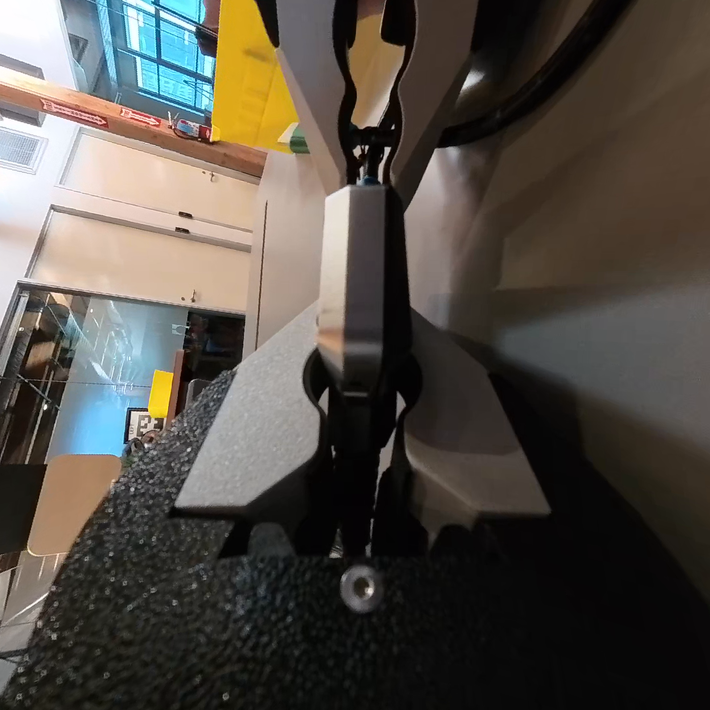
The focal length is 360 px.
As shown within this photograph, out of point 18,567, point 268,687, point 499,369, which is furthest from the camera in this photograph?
point 18,567

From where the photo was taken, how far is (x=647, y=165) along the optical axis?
0.255 ft

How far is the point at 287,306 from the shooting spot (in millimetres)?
399

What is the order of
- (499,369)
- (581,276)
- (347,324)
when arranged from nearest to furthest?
(347,324)
(581,276)
(499,369)

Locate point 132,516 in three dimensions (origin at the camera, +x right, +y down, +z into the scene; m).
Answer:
(-0.038, 0.027, 0.064)

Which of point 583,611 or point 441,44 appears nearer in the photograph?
point 583,611

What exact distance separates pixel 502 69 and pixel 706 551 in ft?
0.488

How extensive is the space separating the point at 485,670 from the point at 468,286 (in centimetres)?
10.8

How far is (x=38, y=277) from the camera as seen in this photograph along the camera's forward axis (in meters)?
3.583

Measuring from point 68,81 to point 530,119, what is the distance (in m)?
5.903

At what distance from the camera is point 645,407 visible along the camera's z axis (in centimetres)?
7.5

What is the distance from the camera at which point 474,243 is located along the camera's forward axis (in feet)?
0.419

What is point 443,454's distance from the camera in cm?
7.4

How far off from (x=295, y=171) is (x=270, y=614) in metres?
0.481

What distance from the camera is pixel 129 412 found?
2.379 metres

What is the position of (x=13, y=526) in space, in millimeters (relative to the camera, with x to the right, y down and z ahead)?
(-1175, 582, 1283)

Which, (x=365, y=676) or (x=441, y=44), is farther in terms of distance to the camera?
(x=441, y=44)

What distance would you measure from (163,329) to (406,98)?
437.8 cm

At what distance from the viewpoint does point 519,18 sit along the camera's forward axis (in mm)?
117

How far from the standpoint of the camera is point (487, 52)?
13.1 cm

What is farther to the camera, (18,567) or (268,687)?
(18,567)

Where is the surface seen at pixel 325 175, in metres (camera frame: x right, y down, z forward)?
(-0.011, -0.070, 0.135)

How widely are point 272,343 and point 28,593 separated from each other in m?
4.224
